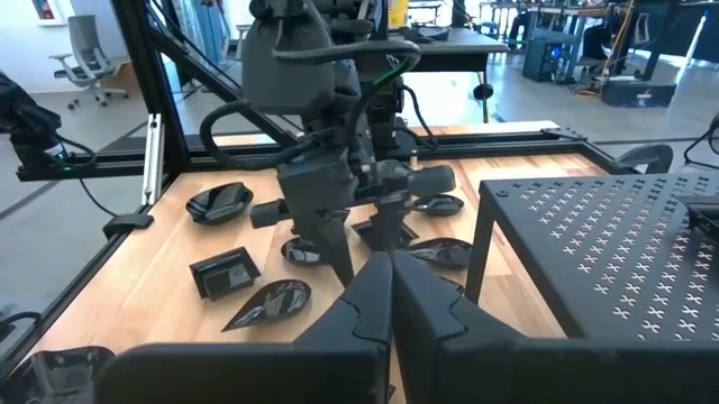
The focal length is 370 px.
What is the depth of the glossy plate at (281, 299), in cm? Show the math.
Actual size ≈ 7.5 cm
Opposite edges: (235, 315), (310, 290)
Apparent size = √((310 − 235)² + (315 − 290)²) = 79 px
Depth = focal length × actual size / apparent size = 370 × 7.5 / 79 = 35.1 cm
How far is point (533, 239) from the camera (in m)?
0.219
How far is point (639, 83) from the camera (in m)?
3.404
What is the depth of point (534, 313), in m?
0.344
